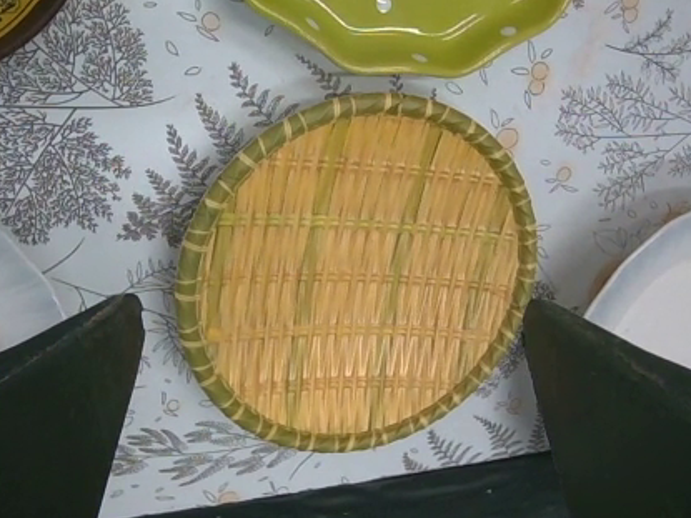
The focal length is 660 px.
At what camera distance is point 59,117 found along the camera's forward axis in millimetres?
257

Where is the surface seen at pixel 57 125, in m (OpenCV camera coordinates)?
(-0.116, -0.053, 0.257)

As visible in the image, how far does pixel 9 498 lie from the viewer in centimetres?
9.2

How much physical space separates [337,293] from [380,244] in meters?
0.032

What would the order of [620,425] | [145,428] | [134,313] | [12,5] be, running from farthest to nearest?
[145,428], [12,5], [134,313], [620,425]

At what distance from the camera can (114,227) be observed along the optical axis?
27.9cm

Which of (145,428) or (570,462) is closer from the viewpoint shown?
(570,462)

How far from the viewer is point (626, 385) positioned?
0.323 feet

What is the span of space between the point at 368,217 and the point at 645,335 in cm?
20.4

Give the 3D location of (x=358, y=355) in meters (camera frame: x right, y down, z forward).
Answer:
(0.007, 0.048, 0.330)

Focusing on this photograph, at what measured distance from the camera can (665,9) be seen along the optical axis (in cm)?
33.4

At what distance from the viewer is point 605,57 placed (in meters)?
0.332

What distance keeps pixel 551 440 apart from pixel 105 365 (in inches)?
3.58

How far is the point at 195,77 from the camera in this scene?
0.269m

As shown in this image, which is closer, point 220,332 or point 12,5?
point 12,5

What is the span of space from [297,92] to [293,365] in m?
0.129

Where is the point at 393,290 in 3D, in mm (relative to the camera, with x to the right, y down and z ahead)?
(24, 15, 327)

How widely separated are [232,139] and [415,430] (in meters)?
0.176

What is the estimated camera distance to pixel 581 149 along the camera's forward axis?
1.137 feet

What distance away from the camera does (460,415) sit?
38.2 centimetres

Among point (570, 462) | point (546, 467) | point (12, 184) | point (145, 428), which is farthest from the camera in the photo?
point (546, 467)

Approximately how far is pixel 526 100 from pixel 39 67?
224 millimetres

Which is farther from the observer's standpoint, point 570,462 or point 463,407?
point 463,407
